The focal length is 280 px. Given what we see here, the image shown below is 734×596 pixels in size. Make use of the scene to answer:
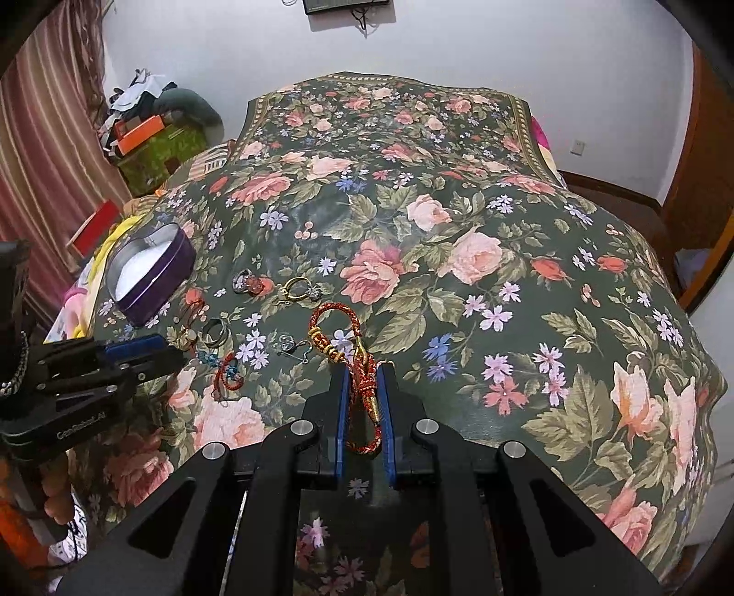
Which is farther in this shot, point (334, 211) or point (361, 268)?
point (334, 211)

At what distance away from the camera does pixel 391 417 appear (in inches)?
3.27

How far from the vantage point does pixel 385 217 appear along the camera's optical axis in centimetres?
21.2

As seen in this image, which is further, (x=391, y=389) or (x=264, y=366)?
(x=264, y=366)

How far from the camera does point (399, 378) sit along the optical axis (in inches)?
4.97

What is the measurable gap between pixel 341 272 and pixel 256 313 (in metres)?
0.067

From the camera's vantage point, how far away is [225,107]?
1250 millimetres

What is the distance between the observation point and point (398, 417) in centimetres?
8.3

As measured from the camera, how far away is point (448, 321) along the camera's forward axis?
133 mm

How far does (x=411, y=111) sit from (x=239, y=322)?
59.4 centimetres

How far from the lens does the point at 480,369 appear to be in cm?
10.5

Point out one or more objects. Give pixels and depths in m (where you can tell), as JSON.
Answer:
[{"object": "red braided cord bracelet", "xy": [363, 390]}, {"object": "floral bedspread", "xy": [459, 220], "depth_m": 0.196}]

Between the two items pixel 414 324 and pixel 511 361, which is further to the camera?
pixel 414 324

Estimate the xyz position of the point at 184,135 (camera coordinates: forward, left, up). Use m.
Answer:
(1.205, 1.009, 0.978)

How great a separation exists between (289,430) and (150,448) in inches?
5.38

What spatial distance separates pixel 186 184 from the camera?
32.7 cm

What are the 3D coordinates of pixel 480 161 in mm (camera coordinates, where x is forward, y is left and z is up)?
(472, -242, 281)

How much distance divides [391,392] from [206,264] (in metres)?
0.213
